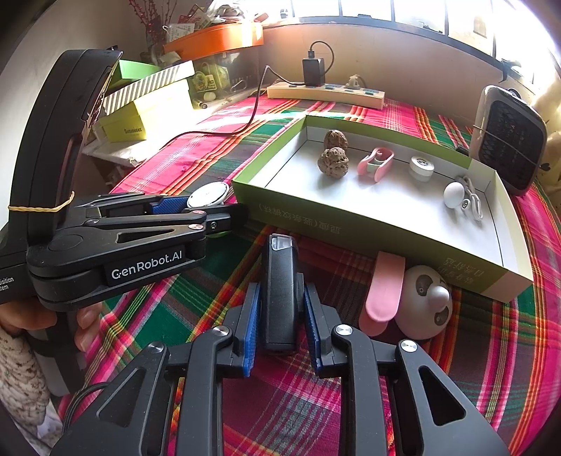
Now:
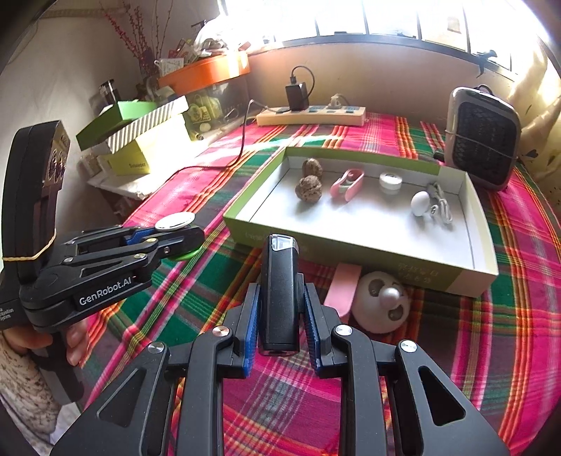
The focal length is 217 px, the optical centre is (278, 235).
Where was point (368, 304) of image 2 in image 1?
[413, 304]
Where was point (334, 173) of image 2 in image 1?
[358, 150]
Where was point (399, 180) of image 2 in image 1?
[430, 166]
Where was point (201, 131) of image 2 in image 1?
[204, 100]
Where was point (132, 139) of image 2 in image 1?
[130, 101]
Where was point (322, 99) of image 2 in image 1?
[338, 79]
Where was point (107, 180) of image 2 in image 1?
[100, 148]
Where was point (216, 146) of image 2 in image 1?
[221, 114]
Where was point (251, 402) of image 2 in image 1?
[261, 424]
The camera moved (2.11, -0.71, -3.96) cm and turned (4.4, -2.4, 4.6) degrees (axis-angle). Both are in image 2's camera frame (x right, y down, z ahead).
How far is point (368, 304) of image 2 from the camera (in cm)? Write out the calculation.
Match in image 1: (413, 304)
Lens distortion: too large to triangulate
Depth ≈ 12.8 cm
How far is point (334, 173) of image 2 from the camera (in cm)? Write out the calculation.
Match in image 1: (358, 150)
Lens distortion: too large to triangulate
Depth ≈ 26.5 cm
